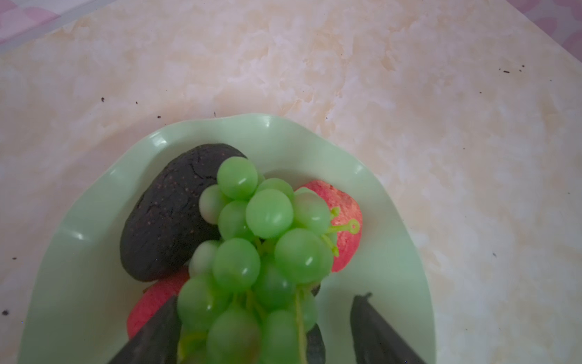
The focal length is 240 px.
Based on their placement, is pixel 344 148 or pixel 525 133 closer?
pixel 344 148

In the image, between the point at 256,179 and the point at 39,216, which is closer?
the point at 256,179

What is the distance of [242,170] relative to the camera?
0.328 ft

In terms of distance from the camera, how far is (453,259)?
240 mm

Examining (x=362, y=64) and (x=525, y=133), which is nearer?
(x=362, y=64)

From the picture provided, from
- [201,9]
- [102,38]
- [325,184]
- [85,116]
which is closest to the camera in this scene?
[325,184]

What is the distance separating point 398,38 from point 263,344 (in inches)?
13.60

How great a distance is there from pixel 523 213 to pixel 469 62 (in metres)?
0.178

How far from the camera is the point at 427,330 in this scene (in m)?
0.156

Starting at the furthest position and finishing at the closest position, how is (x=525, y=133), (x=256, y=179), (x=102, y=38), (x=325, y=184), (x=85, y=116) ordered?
1. (x=525, y=133)
2. (x=102, y=38)
3. (x=85, y=116)
4. (x=325, y=184)
5. (x=256, y=179)

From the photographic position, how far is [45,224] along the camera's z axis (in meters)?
0.168

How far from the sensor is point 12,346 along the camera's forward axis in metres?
0.146

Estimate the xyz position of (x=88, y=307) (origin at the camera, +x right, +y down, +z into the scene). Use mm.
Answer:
(-115, 66, 123)

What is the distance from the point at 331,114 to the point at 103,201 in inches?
8.34

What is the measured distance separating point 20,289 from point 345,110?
313 millimetres

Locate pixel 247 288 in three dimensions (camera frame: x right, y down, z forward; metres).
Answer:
(-0.016, 0.036, 0.085)

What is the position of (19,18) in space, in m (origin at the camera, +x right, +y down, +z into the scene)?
(-0.281, -0.158, 0.209)

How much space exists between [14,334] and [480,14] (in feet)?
1.933

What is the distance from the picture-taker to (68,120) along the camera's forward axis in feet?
0.627

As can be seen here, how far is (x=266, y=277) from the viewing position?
0.087 meters

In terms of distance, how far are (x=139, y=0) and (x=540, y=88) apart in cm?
49.6

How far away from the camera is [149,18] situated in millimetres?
236

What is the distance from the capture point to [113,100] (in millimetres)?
205
